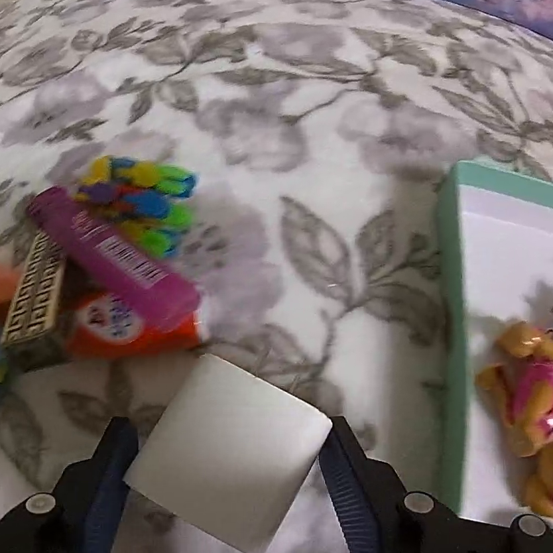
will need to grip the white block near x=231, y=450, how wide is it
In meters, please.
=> Roughly 0.039m
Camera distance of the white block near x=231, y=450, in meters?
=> Roughly 0.098m
